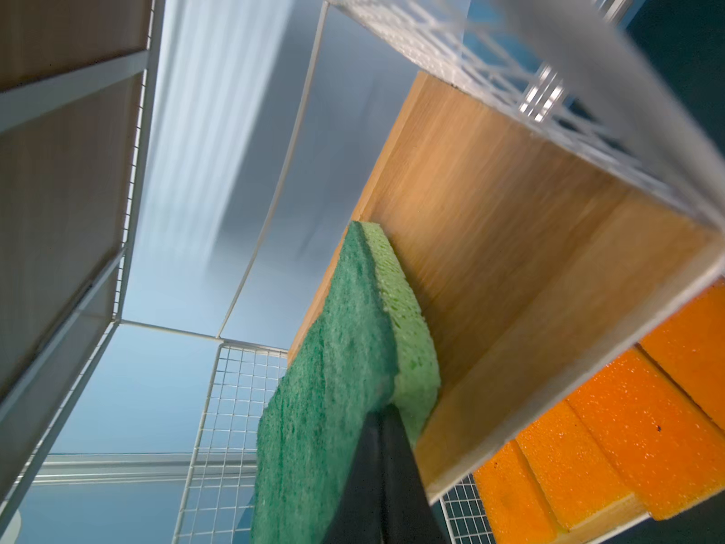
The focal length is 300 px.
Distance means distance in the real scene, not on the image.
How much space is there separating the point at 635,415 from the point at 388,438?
0.856ft

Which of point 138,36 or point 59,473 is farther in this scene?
point 59,473

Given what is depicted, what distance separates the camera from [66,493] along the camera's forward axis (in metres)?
0.575

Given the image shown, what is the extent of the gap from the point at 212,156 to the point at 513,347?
360 millimetres

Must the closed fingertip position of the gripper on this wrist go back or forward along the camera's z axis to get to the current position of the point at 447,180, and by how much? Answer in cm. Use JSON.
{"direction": "forward", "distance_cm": 4.4}

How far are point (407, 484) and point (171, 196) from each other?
39.4 cm

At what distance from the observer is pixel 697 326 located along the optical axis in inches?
8.27

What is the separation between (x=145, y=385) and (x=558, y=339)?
640mm

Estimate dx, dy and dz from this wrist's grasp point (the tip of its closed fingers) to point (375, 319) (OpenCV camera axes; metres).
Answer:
(0.001, -0.031, 0.012)

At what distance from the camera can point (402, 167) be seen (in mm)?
189

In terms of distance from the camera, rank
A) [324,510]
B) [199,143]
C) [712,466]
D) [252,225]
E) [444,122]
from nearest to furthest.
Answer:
[324,510] < [444,122] < [712,466] < [199,143] < [252,225]

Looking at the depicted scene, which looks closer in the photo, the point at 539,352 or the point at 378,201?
the point at 539,352

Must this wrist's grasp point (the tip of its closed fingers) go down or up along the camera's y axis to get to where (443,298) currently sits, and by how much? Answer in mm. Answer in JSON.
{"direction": "up", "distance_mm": 37}

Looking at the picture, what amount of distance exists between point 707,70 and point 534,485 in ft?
1.277

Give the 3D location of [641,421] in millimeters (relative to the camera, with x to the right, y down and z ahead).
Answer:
(211, 105, 228)

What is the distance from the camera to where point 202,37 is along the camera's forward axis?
277 millimetres

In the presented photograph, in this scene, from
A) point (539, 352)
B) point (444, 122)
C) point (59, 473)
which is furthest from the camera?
point (59, 473)

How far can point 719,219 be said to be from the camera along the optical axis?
0.060 meters

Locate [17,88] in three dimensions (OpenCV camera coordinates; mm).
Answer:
(-107, -53, 96)

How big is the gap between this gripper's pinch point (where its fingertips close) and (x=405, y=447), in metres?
0.021

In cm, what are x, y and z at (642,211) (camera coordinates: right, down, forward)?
(6.7, -1.3, 7.0)

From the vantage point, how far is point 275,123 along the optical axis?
1.100 feet

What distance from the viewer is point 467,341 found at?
0.358 feet

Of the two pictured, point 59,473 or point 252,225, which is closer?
point 252,225

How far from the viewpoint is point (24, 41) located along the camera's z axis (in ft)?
0.311

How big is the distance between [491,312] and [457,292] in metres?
0.018

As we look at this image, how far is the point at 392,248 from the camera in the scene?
0.568 feet
